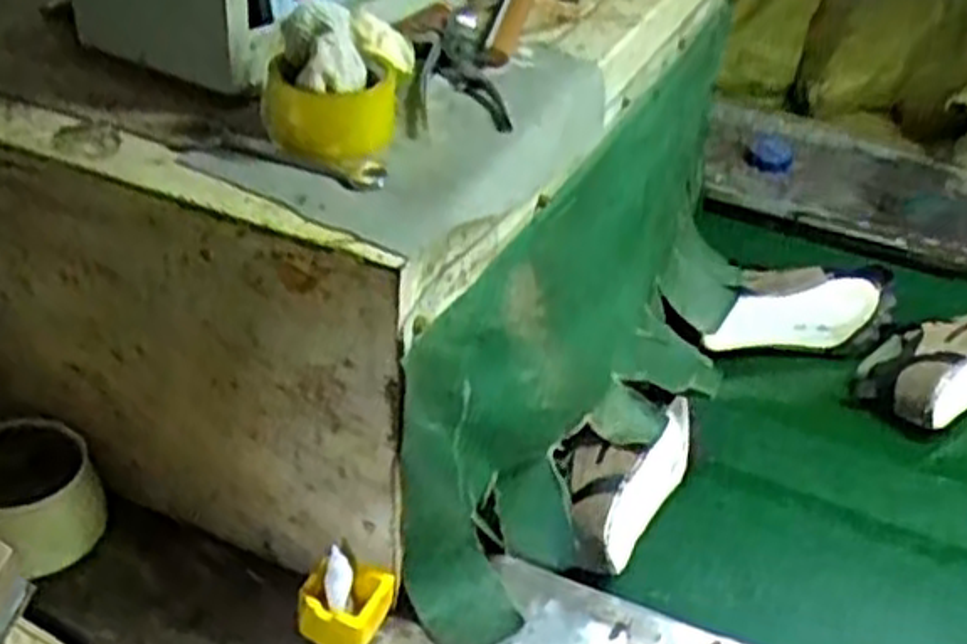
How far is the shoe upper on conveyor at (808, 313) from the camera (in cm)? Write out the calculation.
Edge pixels: (701, 344), (891, 273)
True size: about 24.6 cm
Size in the image = sqrt((891 - 701)^2 + (344 - 273)^2) = 203 px
Focal length: about 1070 px
Distance = focal length * true size / size in the image = 1070 * 24.6 / 203 = 129.7 cm
